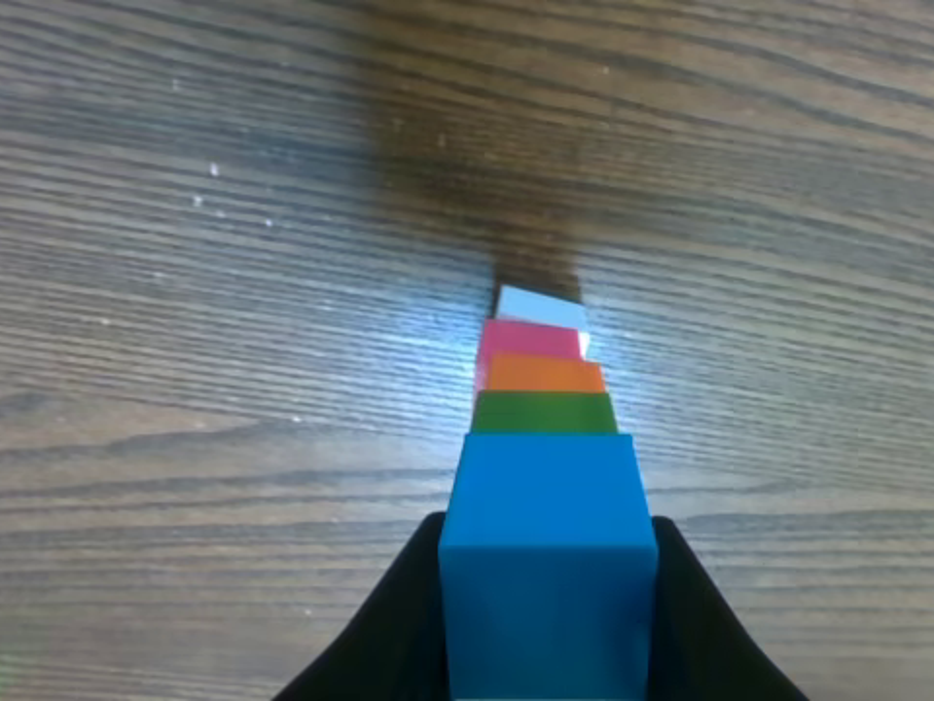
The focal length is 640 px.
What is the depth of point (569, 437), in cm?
9.5
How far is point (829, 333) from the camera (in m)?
0.20
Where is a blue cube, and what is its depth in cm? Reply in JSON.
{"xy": [549, 552], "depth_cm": 7.6}
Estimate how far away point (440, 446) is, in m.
0.21
